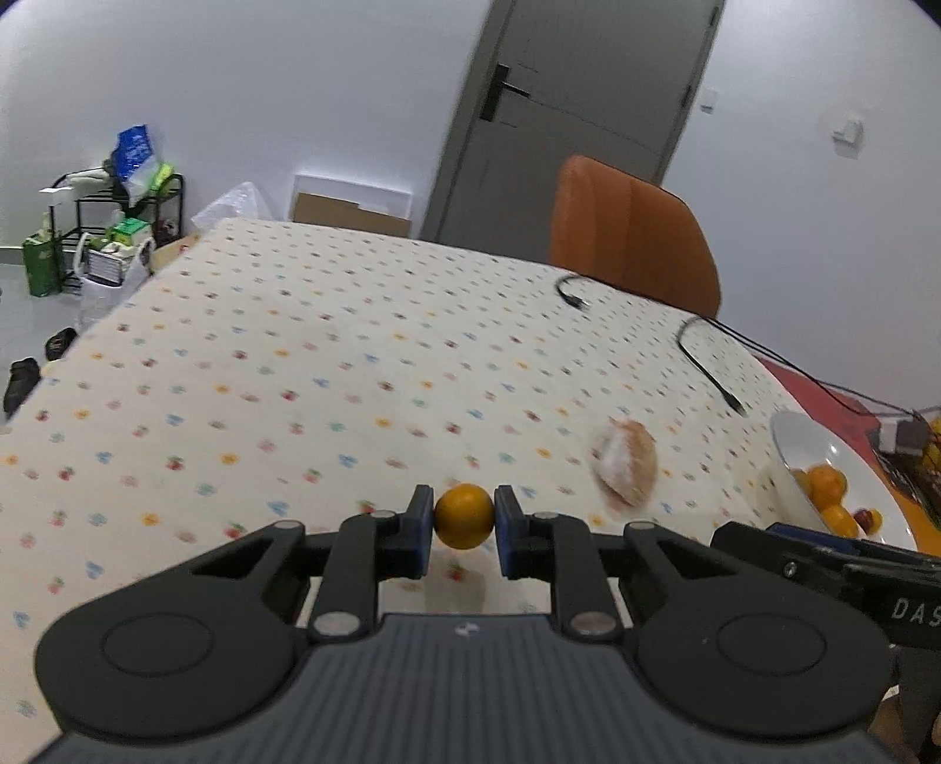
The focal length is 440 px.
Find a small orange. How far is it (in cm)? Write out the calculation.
Pixel: (463, 515)
Edge pixels: (464, 483), (464, 550)
Apparent size = 550 - 483 = 67 px
Actual size: about 2.1 cm
Depth = focal length * actual size / apparent size = 440 * 2.1 / 67 = 13.8 cm
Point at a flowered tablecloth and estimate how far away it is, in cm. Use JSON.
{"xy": [330, 377], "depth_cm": 24.1}
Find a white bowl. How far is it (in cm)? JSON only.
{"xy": [791, 438], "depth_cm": 30.5}
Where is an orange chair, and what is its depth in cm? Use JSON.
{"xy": [633, 233], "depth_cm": 70.1}
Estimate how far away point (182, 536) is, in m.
0.137
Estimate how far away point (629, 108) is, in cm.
137.0
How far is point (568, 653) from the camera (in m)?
0.053
